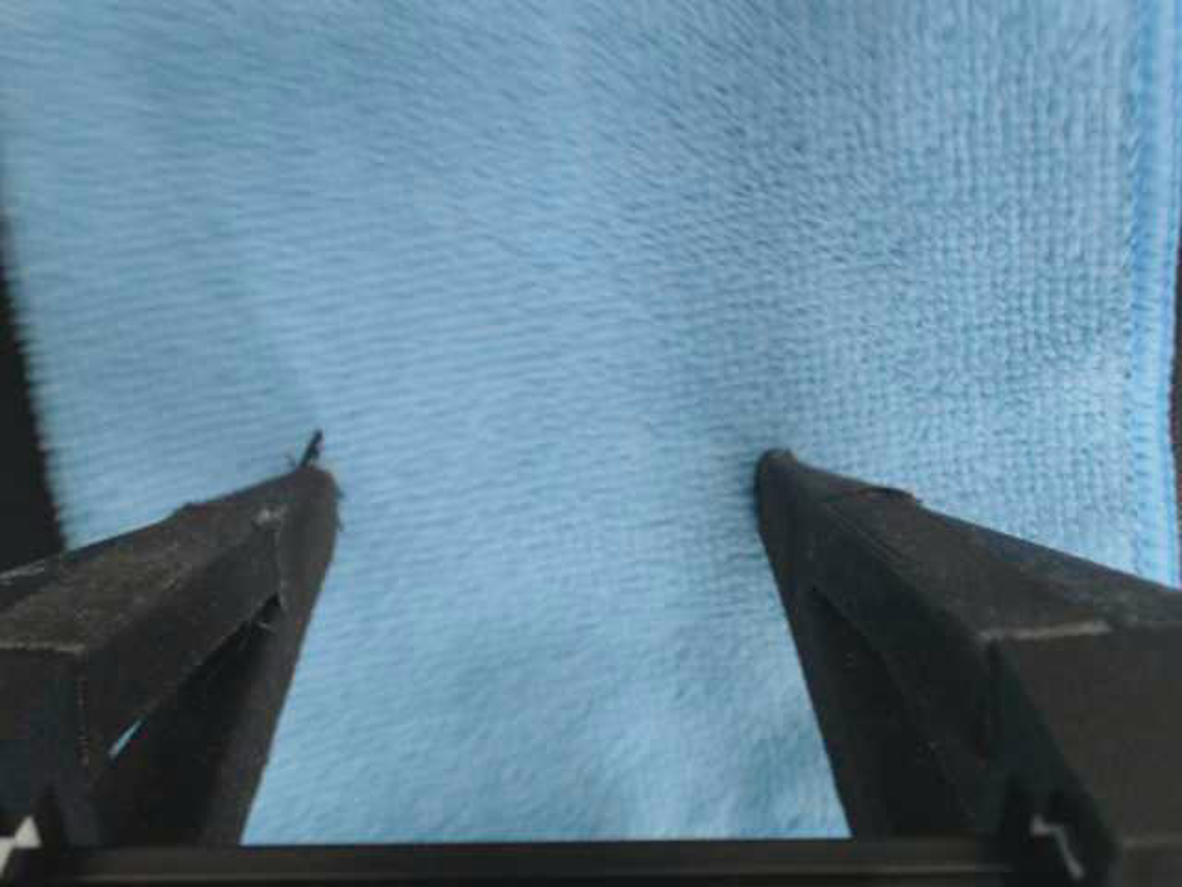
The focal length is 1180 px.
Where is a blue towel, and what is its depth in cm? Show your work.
Location: (591, 278)
Opposite edges: (45, 421), (1145, 421)
Size in pixels = 1145 - 45 = 1100 px
Physical size ≈ 13.5 cm
Depth = focal length × physical size / size in pixels = 1180 × 13.5 / 1100 = 14.5 cm
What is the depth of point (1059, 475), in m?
0.14
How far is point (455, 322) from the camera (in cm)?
14.1
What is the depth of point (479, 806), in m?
0.16
